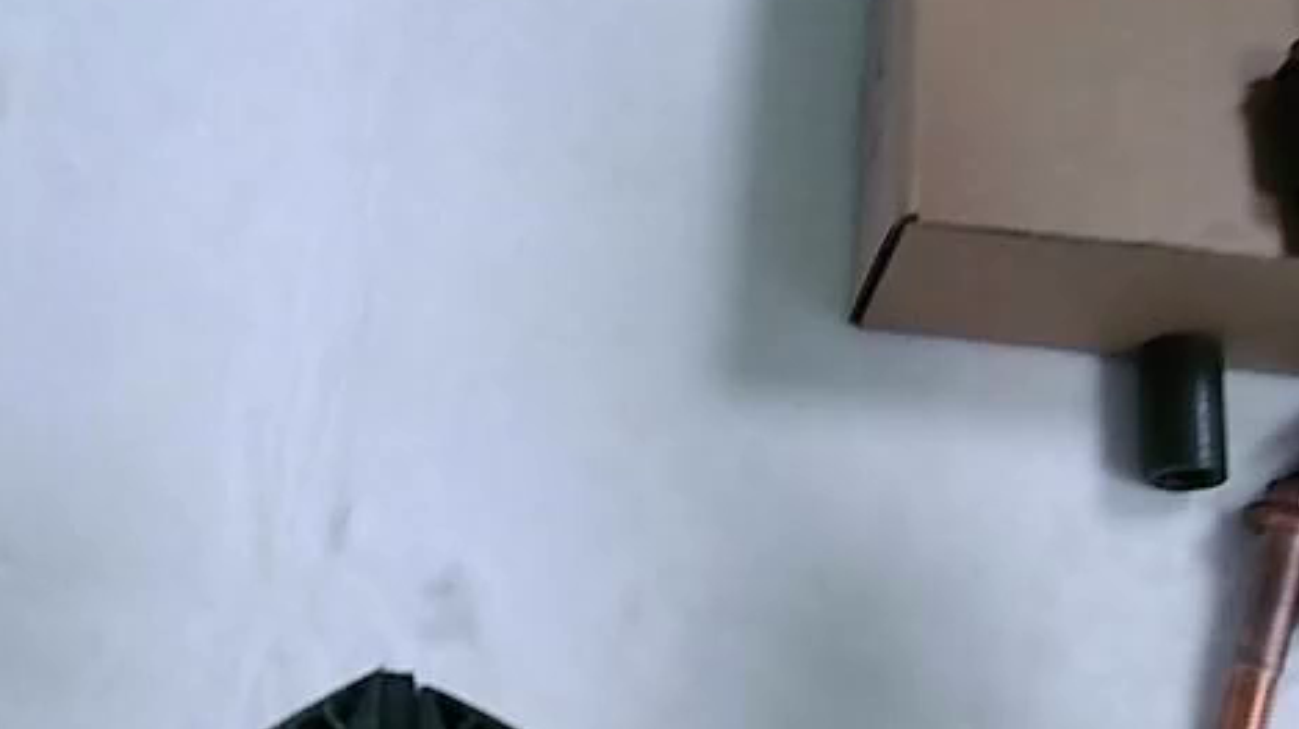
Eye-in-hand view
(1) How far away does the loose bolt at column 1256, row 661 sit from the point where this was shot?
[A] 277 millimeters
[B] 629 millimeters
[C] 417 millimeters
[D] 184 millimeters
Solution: A
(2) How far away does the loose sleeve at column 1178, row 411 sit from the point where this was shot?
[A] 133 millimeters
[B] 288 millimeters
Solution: B
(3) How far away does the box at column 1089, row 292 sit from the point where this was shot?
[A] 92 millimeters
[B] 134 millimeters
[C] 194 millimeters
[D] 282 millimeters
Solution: D
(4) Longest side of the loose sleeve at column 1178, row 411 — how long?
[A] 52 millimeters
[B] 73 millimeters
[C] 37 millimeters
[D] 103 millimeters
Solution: C
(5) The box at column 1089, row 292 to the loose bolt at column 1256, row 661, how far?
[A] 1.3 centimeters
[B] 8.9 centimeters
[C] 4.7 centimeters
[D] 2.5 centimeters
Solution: B
